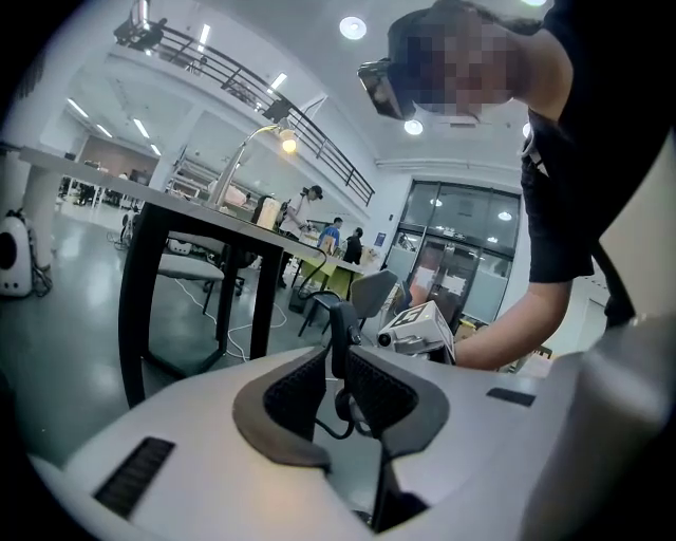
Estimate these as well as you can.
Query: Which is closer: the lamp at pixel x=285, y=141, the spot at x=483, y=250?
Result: The lamp at pixel x=285, y=141 is closer to the camera.
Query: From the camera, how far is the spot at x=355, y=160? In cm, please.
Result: Somewhere near 442 cm.
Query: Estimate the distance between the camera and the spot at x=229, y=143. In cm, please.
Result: Roughly 254 cm from the viewpoint.
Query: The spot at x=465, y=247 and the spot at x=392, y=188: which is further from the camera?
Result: I'd go with the spot at x=392, y=188.
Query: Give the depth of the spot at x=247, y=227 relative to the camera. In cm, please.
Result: The camera is 19 cm from the spot at x=247, y=227.
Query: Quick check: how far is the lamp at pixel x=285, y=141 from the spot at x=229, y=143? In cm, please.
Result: About 377 cm.
